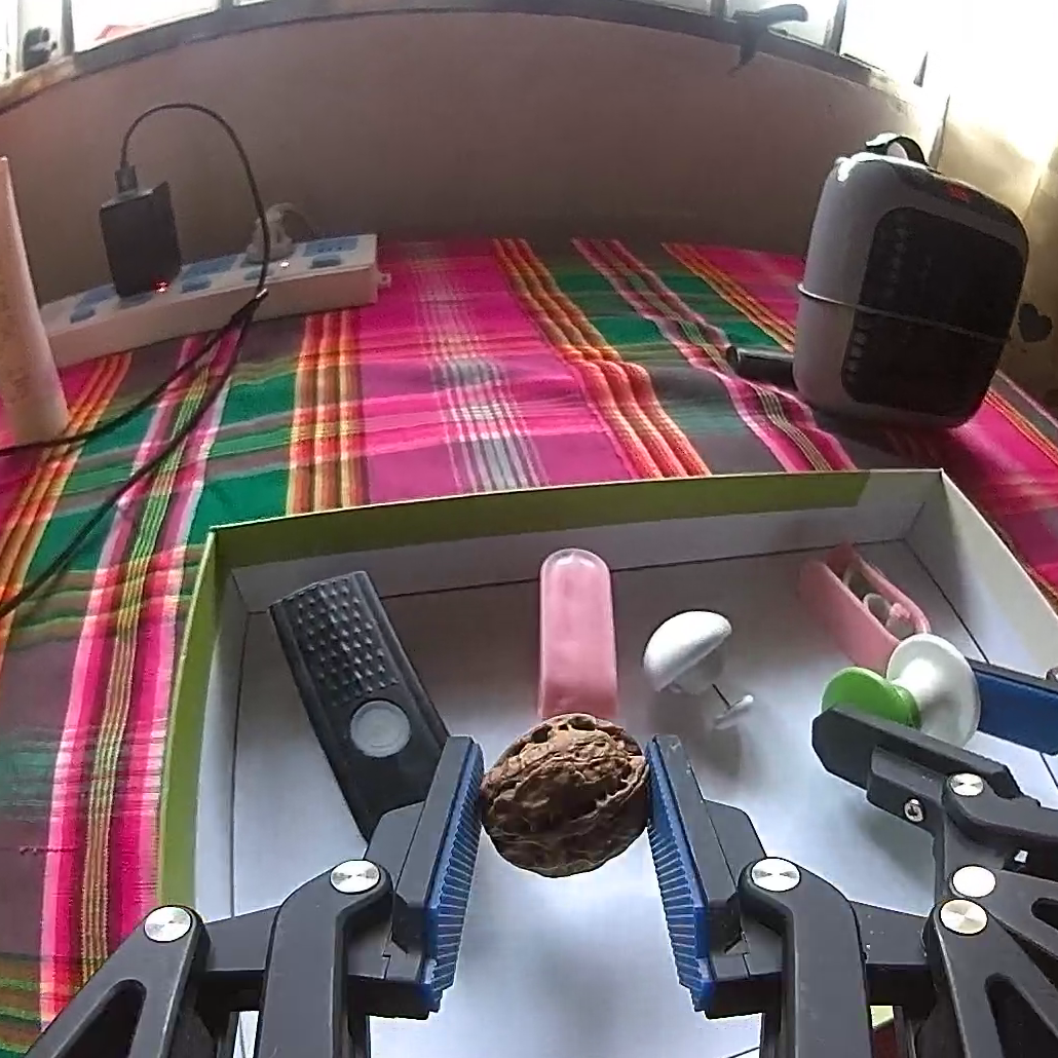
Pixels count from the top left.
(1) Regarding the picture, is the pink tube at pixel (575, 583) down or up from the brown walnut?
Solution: Up
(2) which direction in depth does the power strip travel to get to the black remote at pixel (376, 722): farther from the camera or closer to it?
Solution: Closer
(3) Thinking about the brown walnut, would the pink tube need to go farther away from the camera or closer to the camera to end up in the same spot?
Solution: Closer
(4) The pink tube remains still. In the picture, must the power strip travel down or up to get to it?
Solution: Down
